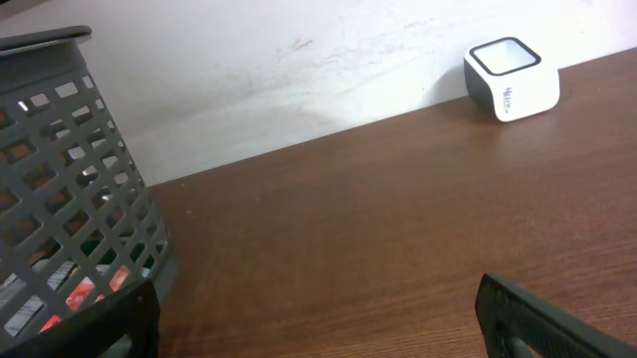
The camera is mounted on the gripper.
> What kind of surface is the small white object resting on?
It is resting on a brown surface with a wood grain.
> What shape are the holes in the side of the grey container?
They are roughly square or diamond-shaped.
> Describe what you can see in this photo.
A brown wood-grain surface sits against a white wall. A grey container with a lattice of holes stands on the left, with some colourful items showing through it, and a small white object with a dark-edged square on it is near the wall on the right. Two dark gripper fingers reach in from the bottom corners.
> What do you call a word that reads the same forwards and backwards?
A palindrome
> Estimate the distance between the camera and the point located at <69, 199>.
The point located at <69, 199> sits 27.6 centimeters from the camera.
